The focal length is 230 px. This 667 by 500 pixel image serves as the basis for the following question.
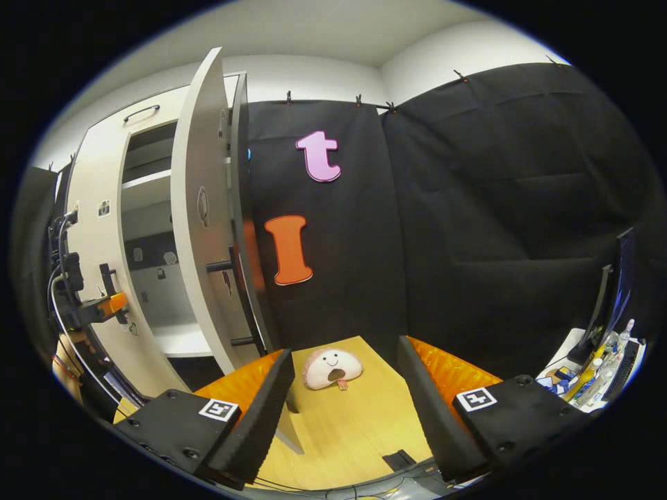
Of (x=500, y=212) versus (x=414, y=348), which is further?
(x=500, y=212)

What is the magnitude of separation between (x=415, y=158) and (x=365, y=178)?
12.11 inches

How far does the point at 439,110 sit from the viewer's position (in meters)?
0.800

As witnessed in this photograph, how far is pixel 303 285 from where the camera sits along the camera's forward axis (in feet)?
3.169

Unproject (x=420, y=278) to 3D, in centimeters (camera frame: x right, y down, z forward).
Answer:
(46.0, 17.2, 110.5)

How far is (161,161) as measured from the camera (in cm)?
55.1

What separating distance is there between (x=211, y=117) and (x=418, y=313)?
127.6 centimetres

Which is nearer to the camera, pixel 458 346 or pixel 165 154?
pixel 165 154

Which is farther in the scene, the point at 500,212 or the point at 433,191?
the point at 433,191

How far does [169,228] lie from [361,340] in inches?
39.38

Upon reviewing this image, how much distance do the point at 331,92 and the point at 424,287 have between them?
1.348 m

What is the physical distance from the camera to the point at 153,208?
58.1cm

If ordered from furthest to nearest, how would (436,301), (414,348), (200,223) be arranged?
(436,301) > (200,223) > (414,348)

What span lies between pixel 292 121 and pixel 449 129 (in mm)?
739

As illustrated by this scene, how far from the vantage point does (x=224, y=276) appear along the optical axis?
0.272 m

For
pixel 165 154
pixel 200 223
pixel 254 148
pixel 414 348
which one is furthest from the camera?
pixel 254 148

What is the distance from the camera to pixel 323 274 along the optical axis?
996 mm

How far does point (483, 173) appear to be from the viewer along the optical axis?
2.415 feet

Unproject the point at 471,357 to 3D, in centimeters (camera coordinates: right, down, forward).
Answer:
(71.3, 62.9, 86.9)

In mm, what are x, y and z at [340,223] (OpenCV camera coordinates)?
(30, -139, 1012)

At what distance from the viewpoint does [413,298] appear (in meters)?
1.158

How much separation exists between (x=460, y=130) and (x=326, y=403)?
1.355 metres

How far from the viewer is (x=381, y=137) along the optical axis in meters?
1.078
